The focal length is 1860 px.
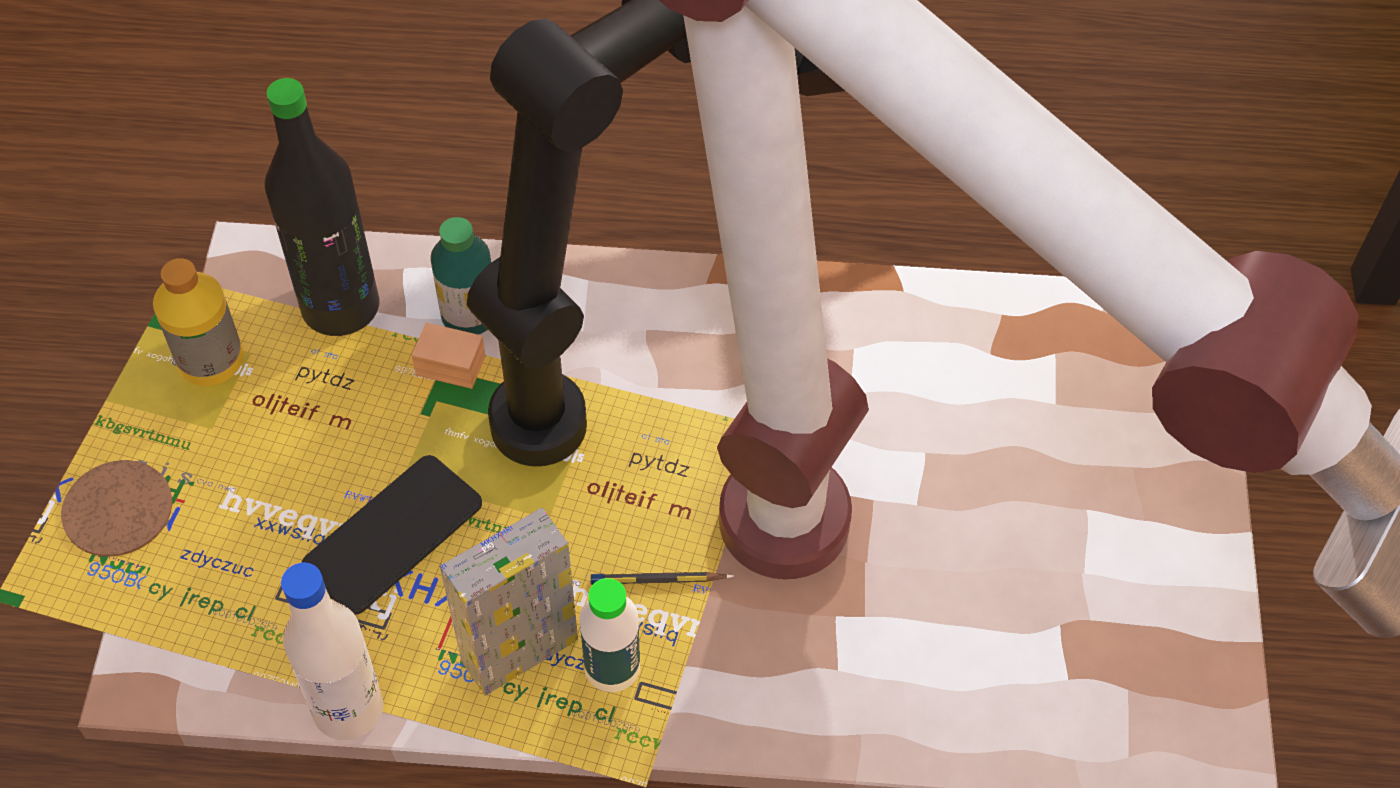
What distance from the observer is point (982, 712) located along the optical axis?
1.573 metres

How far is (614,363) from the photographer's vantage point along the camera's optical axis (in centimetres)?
176.3

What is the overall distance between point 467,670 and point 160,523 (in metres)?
0.315

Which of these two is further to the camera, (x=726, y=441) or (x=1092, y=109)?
(x=1092, y=109)

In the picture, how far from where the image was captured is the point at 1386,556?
1.141m

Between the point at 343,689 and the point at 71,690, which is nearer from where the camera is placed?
the point at 343,689

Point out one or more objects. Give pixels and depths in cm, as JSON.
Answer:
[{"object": "pencil", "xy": [660, 577], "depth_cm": 162.9}]

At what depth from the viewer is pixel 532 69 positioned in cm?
135.3

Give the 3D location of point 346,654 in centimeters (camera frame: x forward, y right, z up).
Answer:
(144.0, -27.4, -20.2)

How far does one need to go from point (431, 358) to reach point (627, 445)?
7.84 inches

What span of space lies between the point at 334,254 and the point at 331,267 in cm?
1.7

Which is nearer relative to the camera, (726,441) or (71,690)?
(726,441)

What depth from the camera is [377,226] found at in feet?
8.556

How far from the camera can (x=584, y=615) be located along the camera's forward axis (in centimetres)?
150.3

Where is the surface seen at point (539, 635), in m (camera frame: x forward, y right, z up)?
(1.551, -0.134, -0.201)

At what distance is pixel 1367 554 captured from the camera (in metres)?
1.139

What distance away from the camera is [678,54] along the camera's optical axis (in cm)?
165.7

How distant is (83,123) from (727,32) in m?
1.810
